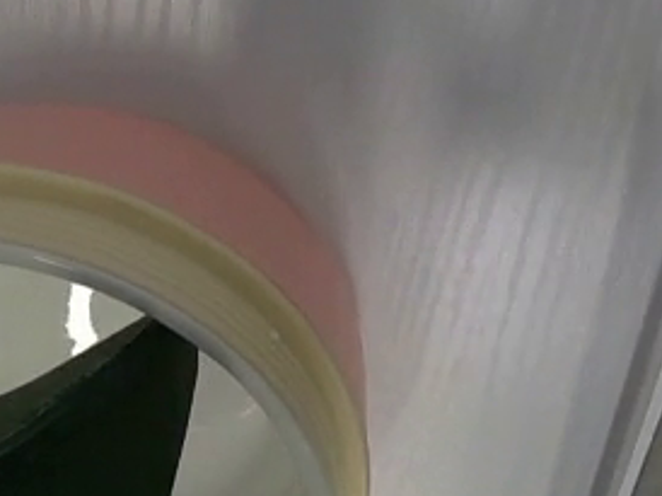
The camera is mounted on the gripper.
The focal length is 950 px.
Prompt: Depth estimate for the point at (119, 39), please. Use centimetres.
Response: 17.6 cm

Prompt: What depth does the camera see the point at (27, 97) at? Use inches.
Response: 7.2 in

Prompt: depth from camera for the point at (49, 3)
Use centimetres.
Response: 17.4 cm

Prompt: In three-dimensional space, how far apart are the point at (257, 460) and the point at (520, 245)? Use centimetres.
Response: 7.0 cm

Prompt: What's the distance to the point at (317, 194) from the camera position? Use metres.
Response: 0.187 m

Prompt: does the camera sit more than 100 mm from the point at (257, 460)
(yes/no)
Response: yes

